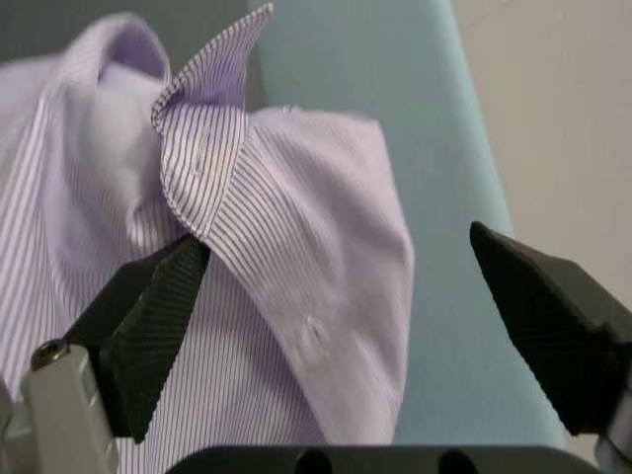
Operator: What's the camera depth reading for the point at (x=573, y=92), in cm?
Robot: 55.7 cm
Operator: Hey, which is nearer the camera, the point at (x=279, y=83) or the point at (x=531, y=394)?
Robot: The point at (x=531, y=394)
Operator: please estimate depth for the point at (x=475, y=120)
Use cm.
Robot: 53.9 cm
Operator: What's the range from the camera to the point at (x=553, y=123), in cm?
Robot: 56.7 cm
Operator: The point at (x=386, y=33) is less than 100 cm from camera, true? (yes/no)
Robot: Yes
Operator: Could you estimate how far the point at (x=473, y=129) is from the camera, in cm?
Robot: 53.2 cm
Operator: how far is the point at (x=279, y=83) from the point at (x=553, y=123) in real life
Use cm.
Robot: 49.9 cm
